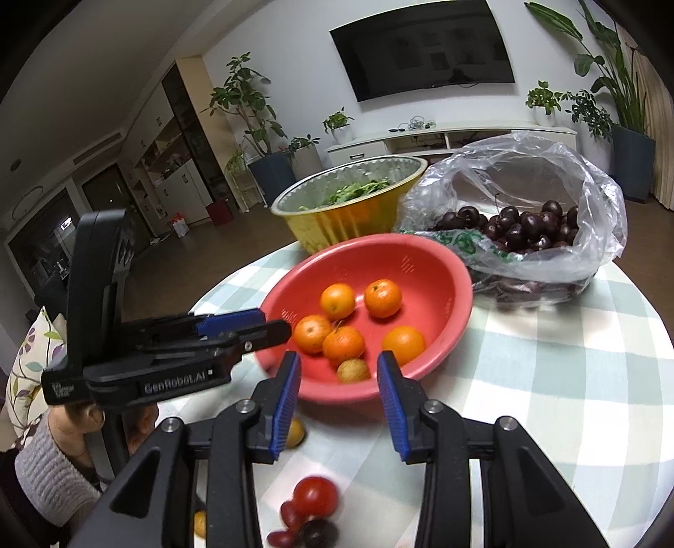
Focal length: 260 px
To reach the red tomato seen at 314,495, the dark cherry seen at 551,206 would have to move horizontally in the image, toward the left.
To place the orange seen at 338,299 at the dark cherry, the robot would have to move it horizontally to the right in the image.
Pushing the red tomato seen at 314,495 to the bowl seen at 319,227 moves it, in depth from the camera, farther
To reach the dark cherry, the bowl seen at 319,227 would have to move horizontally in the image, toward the right.
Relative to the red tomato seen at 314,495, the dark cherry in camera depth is farther.
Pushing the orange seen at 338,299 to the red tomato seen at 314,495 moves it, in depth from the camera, closer
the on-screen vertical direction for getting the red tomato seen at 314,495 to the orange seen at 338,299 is up
